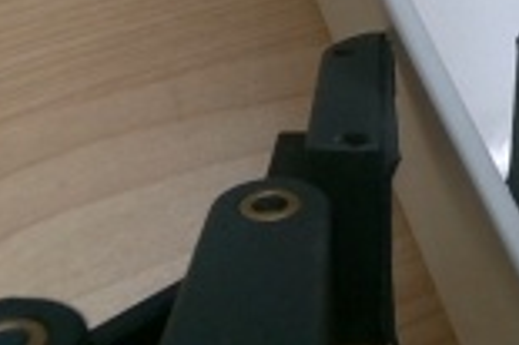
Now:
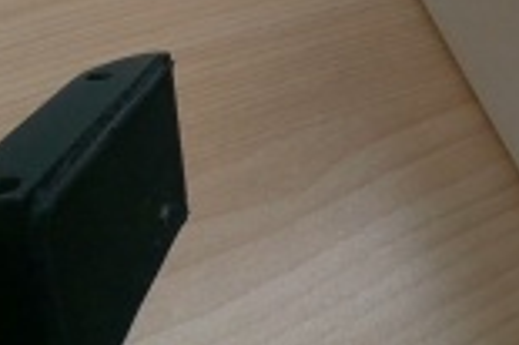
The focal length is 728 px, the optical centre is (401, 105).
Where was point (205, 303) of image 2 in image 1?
hidden
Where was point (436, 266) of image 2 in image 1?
out of view
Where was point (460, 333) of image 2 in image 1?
out of view
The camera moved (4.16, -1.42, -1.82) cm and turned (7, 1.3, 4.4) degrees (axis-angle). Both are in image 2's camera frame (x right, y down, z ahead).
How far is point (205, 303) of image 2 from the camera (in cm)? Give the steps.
In image 1: hidden, so can't triangulate
Depth by eye ≈ 18.6 cm
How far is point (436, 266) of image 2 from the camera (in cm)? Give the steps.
In image 1: out of view, so can't triangulate
Depth by eye ≈ 19.8 cm
